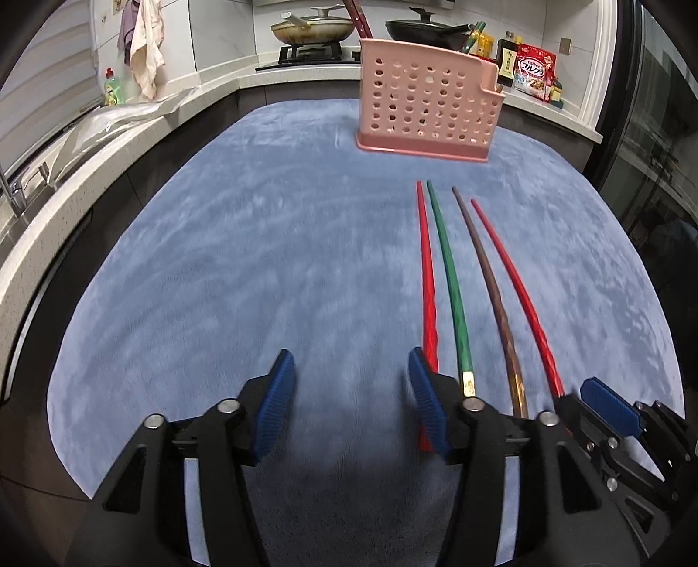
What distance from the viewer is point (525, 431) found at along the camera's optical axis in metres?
0.064

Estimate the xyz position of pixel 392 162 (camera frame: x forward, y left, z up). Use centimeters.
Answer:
(29.0, -4.9, 14.2)

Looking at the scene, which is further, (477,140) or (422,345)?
(477,140)

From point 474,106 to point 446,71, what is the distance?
57 mm

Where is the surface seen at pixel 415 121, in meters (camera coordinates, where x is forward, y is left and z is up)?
(0.274, -0.079, 0.195)

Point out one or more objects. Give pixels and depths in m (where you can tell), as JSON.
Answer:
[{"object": "blue mat", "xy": [217, 261], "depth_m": 0.189}, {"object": "sink", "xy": [30, 192]}]

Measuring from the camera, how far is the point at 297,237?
0.205 meters

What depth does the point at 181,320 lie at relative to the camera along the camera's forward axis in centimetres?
15.7

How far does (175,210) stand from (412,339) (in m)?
0.261

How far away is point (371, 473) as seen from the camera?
109 millimetres

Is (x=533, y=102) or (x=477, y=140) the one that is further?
(x=533, y=102)

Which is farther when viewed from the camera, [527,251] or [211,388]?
[527,251]

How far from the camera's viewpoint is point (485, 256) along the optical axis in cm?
19.8

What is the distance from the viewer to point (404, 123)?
0.278m

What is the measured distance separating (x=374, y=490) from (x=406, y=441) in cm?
3.1

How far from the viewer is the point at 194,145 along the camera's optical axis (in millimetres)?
490

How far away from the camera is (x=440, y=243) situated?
0.678 ft

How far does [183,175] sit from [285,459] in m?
0.340
